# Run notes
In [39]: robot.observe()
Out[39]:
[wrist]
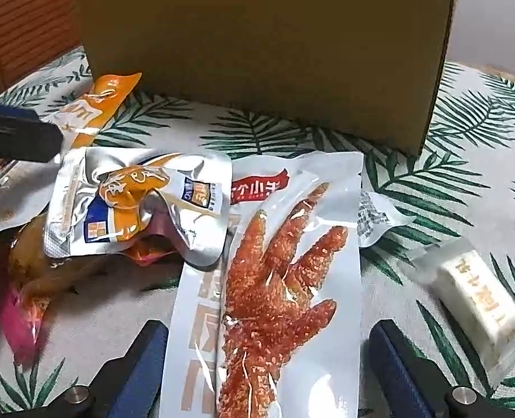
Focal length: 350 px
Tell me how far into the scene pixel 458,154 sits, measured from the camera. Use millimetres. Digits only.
199
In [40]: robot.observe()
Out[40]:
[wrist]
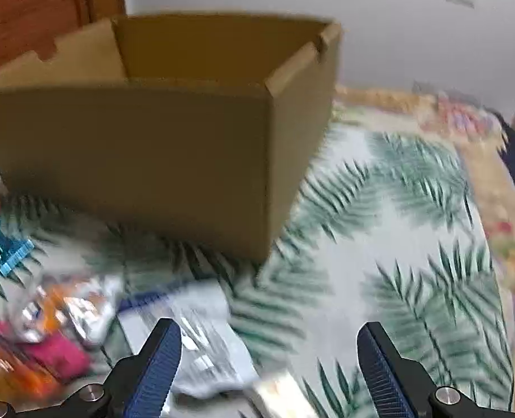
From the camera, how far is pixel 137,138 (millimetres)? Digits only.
196
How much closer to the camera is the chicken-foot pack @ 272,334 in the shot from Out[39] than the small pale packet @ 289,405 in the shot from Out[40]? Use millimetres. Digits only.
45
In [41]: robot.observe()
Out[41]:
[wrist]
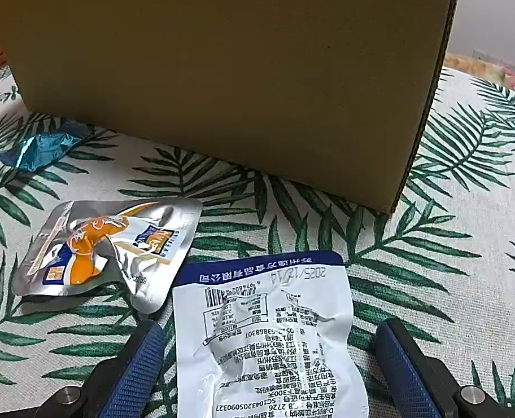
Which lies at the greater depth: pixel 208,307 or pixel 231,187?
pixel 231,187
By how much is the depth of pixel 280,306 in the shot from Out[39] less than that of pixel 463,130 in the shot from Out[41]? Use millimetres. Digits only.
100
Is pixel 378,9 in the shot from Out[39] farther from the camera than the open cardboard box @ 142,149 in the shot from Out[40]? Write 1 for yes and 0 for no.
0
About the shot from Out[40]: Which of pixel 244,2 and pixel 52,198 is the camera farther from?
pixel 244,2
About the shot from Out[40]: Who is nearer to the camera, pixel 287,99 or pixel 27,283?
pixel 287,99
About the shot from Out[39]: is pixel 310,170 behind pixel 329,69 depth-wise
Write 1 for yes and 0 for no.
0
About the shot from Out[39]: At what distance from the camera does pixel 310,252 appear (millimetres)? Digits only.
120
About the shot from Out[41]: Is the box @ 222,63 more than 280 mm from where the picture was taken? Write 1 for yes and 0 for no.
0
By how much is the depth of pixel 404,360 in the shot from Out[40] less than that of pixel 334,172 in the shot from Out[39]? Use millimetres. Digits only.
61
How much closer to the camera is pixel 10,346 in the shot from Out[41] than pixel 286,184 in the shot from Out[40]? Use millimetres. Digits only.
117
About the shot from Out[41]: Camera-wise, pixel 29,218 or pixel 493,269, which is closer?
pixel 493,269
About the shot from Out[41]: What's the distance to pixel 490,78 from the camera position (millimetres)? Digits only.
852
